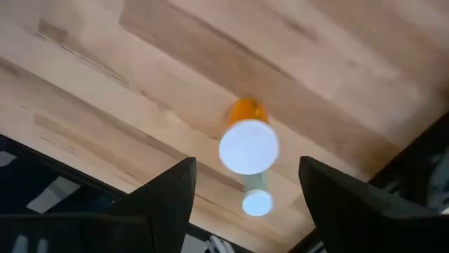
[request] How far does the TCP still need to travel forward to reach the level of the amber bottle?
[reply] about 6.1 centimeters
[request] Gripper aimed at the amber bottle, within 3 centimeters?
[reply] yes
